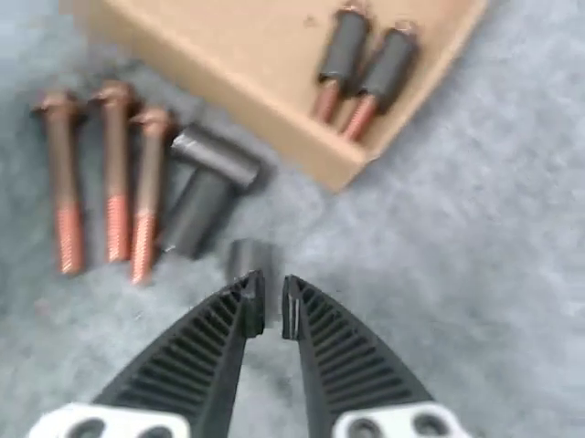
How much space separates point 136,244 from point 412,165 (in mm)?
125

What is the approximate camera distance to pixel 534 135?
20.7 centimetres

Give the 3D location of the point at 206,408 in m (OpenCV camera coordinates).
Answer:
(-0.018, 0.036, 0.079)

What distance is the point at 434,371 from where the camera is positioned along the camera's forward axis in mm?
169

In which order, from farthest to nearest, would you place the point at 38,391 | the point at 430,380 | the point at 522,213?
the point at 522,213, the point at 430,380, the point at 38,391

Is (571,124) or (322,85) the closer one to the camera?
(322,85)

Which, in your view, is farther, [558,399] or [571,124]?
[571,124]

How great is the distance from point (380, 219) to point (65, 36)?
161 mm

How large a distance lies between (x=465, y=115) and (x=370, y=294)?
0.102 m

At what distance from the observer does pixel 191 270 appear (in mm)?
164

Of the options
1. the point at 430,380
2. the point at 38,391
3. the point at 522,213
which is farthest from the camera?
the point at 522,213

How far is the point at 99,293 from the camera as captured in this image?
157mm

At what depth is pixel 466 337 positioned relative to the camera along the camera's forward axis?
6.88 inches

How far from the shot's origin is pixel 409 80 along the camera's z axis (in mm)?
189

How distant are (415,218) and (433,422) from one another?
0.393ft

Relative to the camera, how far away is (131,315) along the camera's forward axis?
15.7 cm

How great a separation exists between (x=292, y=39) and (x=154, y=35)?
2.93 inches

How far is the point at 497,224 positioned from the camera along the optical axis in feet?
0.626

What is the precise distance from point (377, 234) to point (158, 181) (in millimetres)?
94

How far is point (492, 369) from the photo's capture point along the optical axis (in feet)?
0.567

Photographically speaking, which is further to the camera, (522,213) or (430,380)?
(522,213)

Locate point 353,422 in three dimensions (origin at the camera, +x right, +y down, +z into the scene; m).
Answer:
(0.009, 0.036, 0.073)

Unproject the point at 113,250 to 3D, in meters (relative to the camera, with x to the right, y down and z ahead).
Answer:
(-0.071, 0.012, 0.156)
